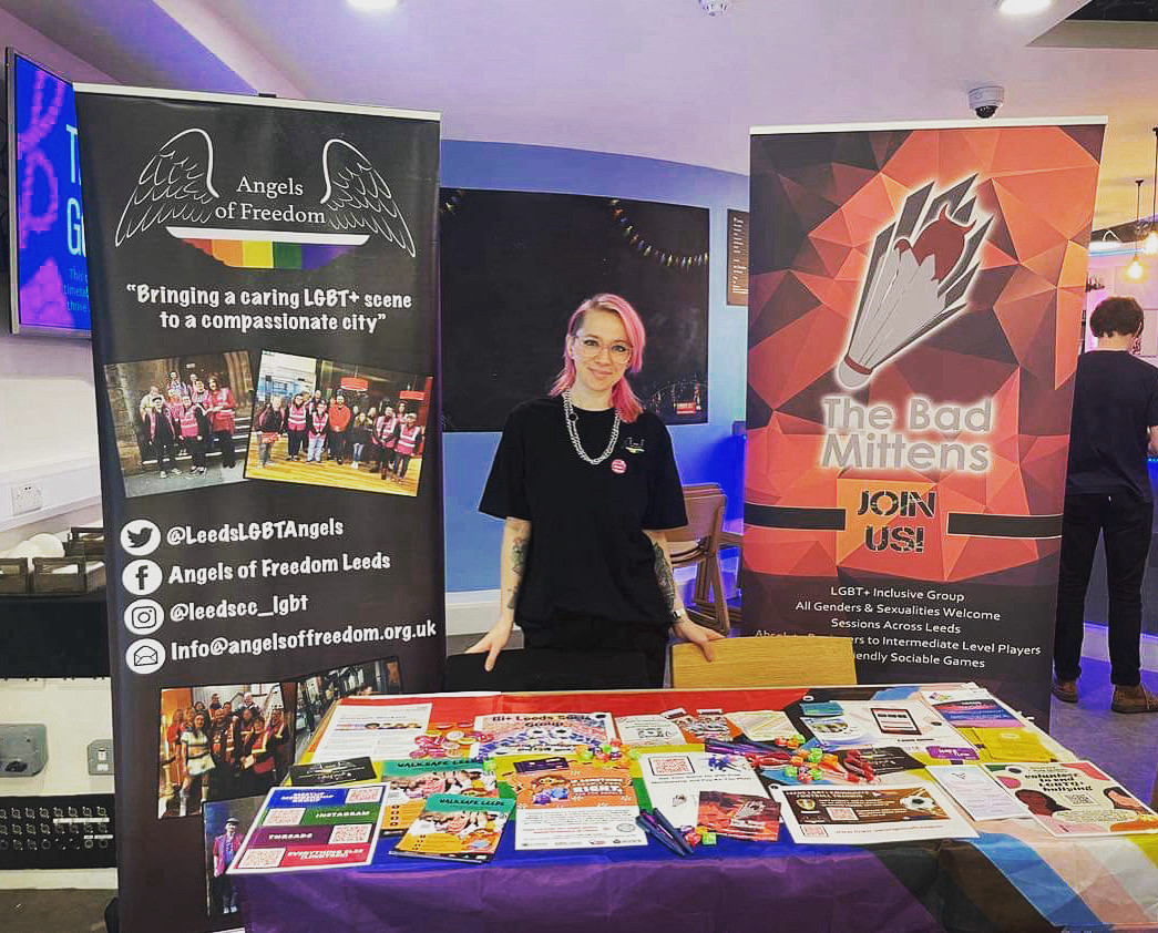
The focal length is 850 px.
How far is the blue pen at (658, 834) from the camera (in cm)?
122.3
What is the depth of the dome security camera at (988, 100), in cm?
390.4
